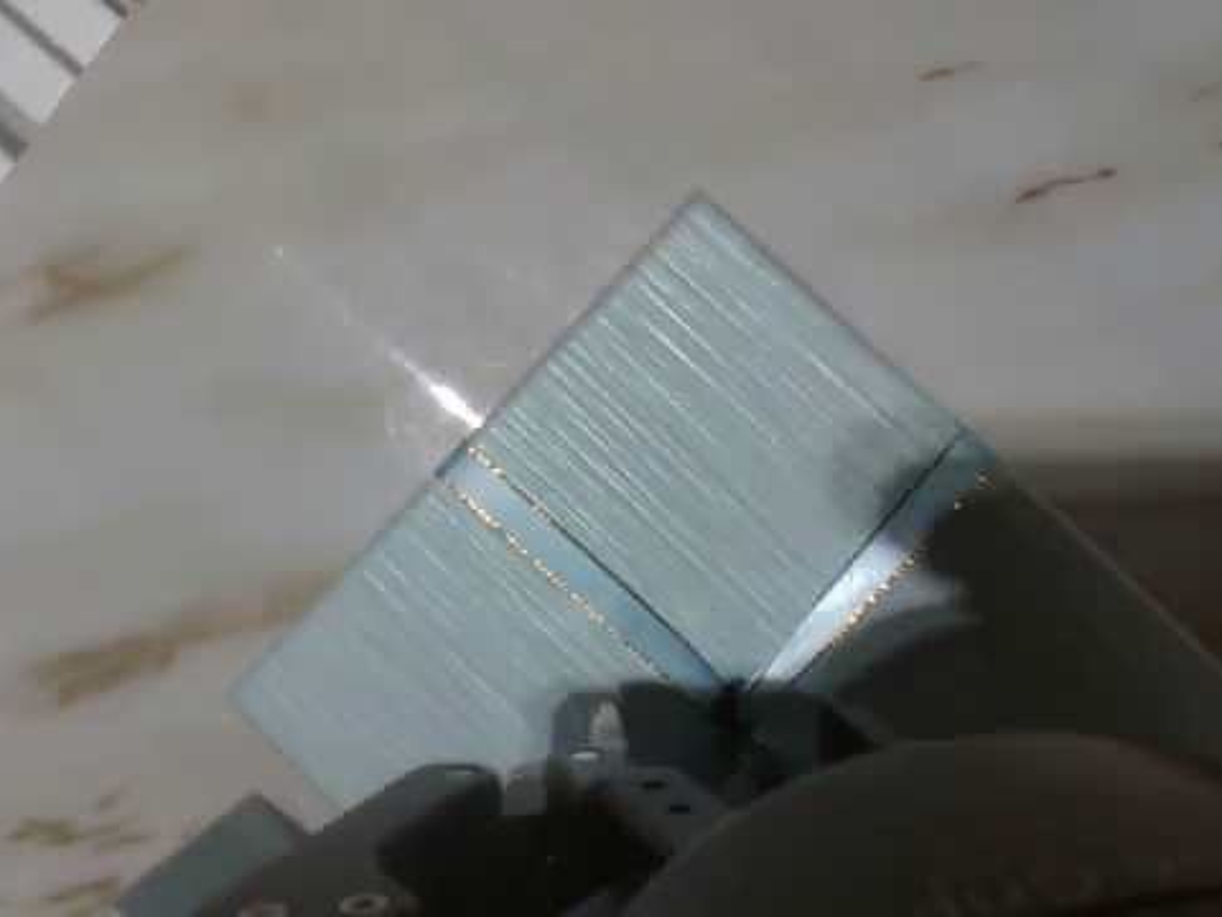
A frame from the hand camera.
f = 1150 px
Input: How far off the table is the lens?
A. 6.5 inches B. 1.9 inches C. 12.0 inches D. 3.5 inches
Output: C
